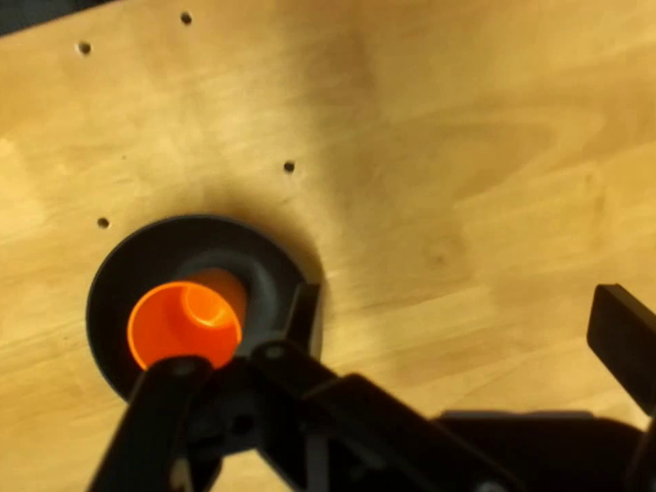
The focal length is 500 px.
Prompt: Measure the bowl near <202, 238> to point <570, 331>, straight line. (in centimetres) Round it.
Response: 33 centimeters.

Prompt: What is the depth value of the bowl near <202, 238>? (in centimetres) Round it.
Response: 41 centimeters.

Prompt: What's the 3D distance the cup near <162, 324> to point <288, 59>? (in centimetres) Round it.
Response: 23 centimeters.

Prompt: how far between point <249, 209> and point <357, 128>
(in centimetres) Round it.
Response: 11 centimeters.

